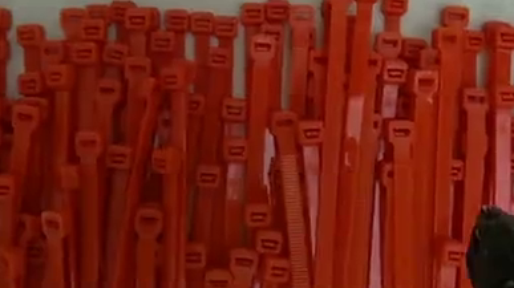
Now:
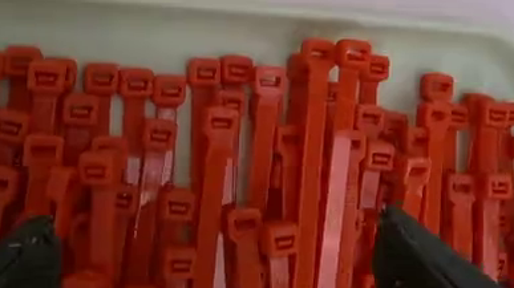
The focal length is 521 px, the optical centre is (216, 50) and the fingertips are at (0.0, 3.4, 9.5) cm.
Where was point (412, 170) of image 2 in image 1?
[420, 81]
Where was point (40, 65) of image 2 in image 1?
[132, 11]
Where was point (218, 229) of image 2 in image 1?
[264, 125]
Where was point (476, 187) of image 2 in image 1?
[489, 98]
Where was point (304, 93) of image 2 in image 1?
[328, 24]
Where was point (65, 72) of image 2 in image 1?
[150, 16]
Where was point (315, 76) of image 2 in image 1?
[335, 10]
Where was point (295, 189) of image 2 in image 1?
[323, 96]
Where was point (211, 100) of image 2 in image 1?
[257, 32]
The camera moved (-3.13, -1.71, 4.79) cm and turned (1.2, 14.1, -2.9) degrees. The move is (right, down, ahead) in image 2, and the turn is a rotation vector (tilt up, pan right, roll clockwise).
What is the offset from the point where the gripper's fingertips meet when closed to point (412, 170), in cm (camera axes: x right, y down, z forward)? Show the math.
Same point in image 1: (420, 81)
Lens distortion: small
With the camera's turn undone = (420, 81) rotated by (-1.2, -14.1, 2.9) degrees = (281, 96)
Shift in x = 281 - 412 = -131 px
Pixels from centre = 281 - 216 = 65 px
Depth = (focal length * move right - pixels from centre * move ahead) / shift = (521 * (-3.13) - 65 * 4.79) / (-131) = (-1630.73 - 311.35) / (-131) = -1942.08 / (-131) = 14.8 cm
Right of the camera = (x - centre x) * depth / focal length = (412 - 216) * 14.8 / 521 = 5.6 cm
Down from the camera = (y - centre y) * depth / focal length = (170 - 50) * 14.8 / 521 = 3.4 cm
From the fingertips = (right, down, depth) - fingertips = (5.6, 3.4, 14.8) - (0.0, 3.4, 9.5) = (5.6, 0.0, 5.3) cm
Between the fingers? no
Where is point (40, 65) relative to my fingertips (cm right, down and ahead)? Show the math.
Same point in image 1: (132, 11)
Lens distortion: small
With the camera's turn undone = (132, 11) rotated by (-1.2, -14.1, 2.9) degrees = (-6, 12)
Shift in y = 12 - 65 = -53 px
Pixels from centre = 12 - 50 = -38 px
Depth = (focal length * move down - pixels from centre * move ahead) / shift = (521 * (-1.71) - (-38) * 4.79) / (-53) = (-890.91 - (-182.02)) / (-53) = -708.89 / (-53) = 13.4 cm
Right of the camera = (x - centre x) * depth / focal length = (40 - 216) * 13.4 / 521 = -4.5 cm
Down from the camera = (y - centre y) * depth / focal length = (65 - 50) * 13.4 / 521 = 0.4 cm
From the fingertips = (right, down, depth) - fingertips = (-4.5, 0.4, 13.4) - (0.0, 3.4, 9.5) = (-4.5, -3.0, 3.9) cm
Between the fingers? no
